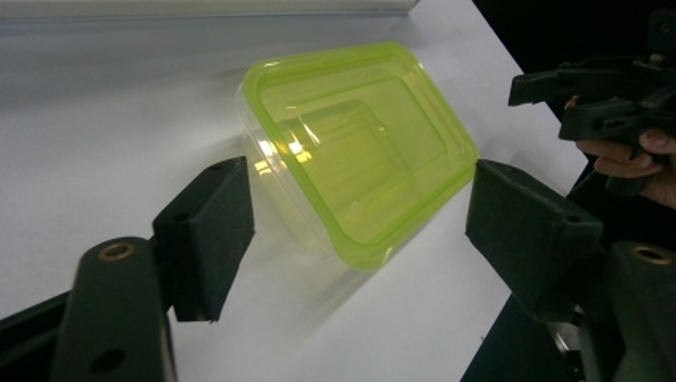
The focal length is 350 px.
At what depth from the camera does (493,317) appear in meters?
0.256

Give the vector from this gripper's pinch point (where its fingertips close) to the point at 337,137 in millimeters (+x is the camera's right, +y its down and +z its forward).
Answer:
(-5, -32, 131)

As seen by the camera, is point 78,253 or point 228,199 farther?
point 78,253

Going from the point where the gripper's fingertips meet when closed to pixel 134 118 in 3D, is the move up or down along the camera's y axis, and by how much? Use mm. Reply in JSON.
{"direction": "up", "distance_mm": 32}

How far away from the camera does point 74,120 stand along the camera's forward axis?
157 millimetres

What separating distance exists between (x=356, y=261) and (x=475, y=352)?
142mm

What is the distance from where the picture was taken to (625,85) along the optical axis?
0.893 ft

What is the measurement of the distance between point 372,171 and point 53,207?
175mm

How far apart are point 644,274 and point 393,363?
0.156m

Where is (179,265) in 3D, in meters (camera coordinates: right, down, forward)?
(-0.034, 0.016, 0.075)

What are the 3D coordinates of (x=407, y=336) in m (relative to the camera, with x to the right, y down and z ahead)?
(0.041, 0.087, 0.207)

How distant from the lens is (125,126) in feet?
0.551

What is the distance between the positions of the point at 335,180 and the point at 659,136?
244 mm

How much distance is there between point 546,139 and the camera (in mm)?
461

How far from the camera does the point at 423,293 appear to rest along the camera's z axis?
0.750 ft

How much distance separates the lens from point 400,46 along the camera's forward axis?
9.42 inches

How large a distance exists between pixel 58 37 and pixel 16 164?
0.071m

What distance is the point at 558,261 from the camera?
0.079 meters

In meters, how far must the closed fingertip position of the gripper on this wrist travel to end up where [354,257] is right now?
0.052

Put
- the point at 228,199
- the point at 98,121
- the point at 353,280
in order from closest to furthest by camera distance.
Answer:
the point at 228,199 → the point at 98,121 → the point at 353,280

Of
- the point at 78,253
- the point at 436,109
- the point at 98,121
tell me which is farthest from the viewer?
the point at 436,109

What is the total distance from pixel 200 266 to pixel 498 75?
0.486 meters

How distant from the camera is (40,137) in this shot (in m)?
0.146

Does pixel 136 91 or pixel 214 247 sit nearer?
pixel 214 247

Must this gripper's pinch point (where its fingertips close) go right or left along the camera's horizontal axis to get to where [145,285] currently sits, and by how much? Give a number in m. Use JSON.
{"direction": "left", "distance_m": 0.039}

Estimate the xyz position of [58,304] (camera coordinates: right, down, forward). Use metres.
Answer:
(-0.052, 0.021, 0.063)

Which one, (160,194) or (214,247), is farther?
(160,194)
